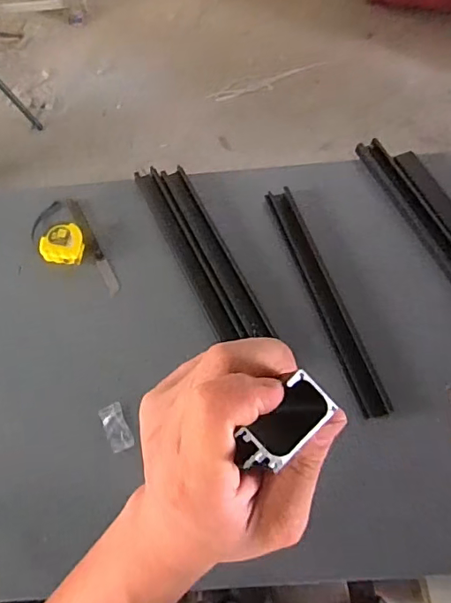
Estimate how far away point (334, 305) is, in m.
0.722
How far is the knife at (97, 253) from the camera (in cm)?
80.9
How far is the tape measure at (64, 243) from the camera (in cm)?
79.2
